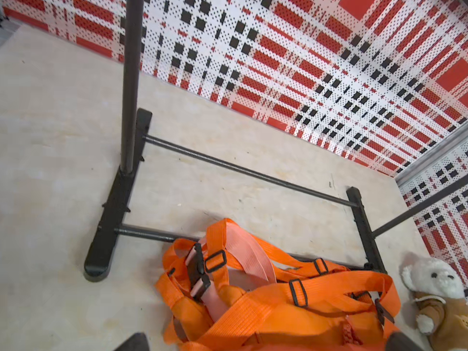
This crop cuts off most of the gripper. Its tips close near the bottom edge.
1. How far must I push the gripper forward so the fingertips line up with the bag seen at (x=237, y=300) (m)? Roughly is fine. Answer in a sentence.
In the gripper's forward direction, the gap from the tips to the bag seen at (x=237, y=300) measures 0.15 m.
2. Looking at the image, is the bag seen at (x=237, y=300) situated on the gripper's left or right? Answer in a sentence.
From the hand's current position, the bag seen at (x=237, y=300) is to the left.
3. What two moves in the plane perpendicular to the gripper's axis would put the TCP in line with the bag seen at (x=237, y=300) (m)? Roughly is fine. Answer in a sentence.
In the gripper's own frame, pointing the fingers straight at the bag seen at (x=237, y=300) calls for a shift of 0.03 m left and 0.13 m down.
